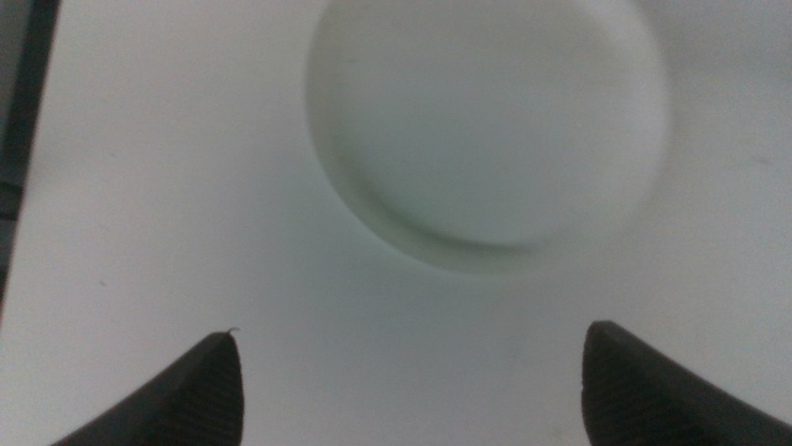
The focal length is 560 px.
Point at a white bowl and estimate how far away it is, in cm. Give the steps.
Position in the image: (488, 124)
Edges: (312, 137), (666, 137)
Size in the image = 666 - 312 = 354 px
Physical size ~ 19.3 cm
Depth = focal length * physical size / size in the image = 560 * 19.3 / 354 = 30.5 cm
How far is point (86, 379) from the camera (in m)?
0.28
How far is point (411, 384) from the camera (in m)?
0.29
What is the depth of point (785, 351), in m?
0.30
